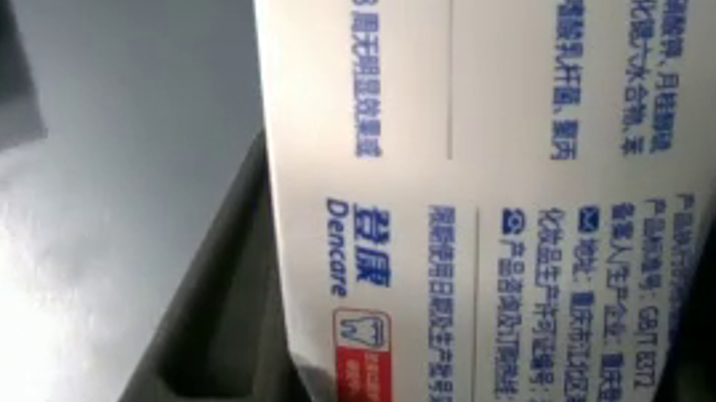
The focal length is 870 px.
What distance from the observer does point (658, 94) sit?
2.89 inches

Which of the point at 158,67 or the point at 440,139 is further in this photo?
the point at 158,67

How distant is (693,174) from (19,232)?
15.3cm

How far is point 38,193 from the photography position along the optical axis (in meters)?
0.191

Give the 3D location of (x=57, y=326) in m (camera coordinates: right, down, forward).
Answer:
(-0.064, 0.026, 0.189)

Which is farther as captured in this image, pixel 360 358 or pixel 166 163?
pixel 166 163

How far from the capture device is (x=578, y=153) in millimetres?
76

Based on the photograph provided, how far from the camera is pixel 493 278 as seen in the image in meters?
0.081

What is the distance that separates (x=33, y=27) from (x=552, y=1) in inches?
6.02

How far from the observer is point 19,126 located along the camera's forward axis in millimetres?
191

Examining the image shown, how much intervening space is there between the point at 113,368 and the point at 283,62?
134mm

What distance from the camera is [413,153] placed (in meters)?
0.076

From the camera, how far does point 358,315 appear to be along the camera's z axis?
83 mm

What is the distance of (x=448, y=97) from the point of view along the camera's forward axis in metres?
0.074

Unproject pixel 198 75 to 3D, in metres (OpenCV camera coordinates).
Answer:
(-0.036, -0.028, 0.194)

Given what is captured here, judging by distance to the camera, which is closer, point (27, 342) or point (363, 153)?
point (363, 153)

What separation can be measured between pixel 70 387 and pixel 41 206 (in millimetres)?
39

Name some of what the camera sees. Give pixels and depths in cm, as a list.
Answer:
- held toothpaste box (512, 9): 7.0 cm
